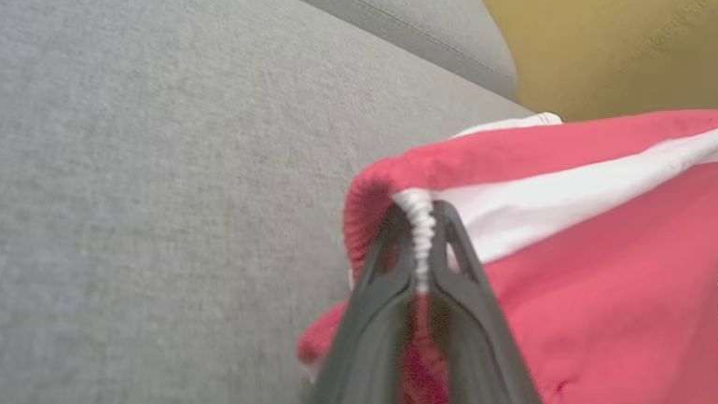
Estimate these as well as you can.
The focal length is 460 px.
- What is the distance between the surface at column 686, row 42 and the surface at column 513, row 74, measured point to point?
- 0.227 metres
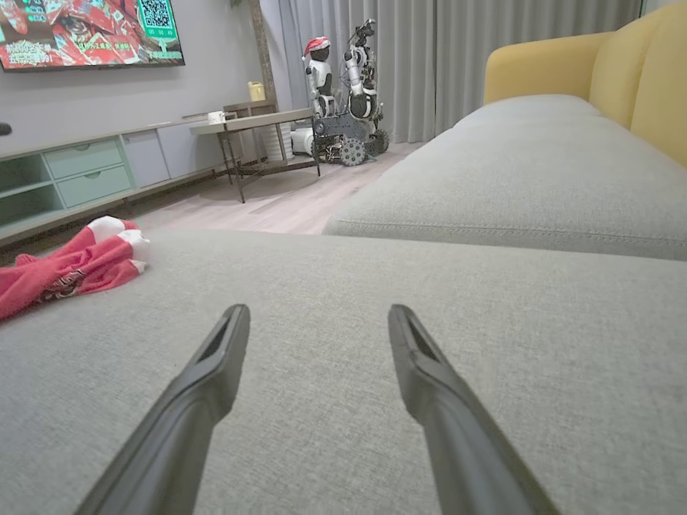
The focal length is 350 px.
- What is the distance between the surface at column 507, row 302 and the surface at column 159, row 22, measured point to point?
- 3.066 metres
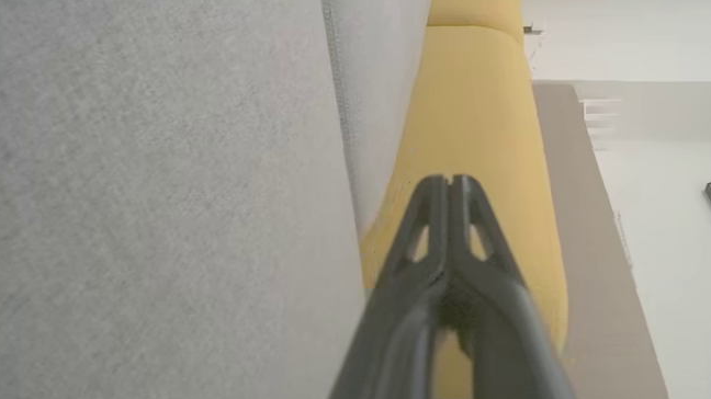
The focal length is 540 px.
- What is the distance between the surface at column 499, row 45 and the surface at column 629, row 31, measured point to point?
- 1.167 metres
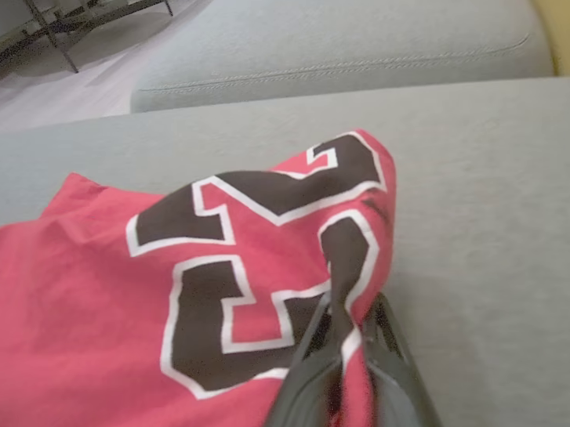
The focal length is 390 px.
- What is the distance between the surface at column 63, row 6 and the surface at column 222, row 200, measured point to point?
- 3.305 metres
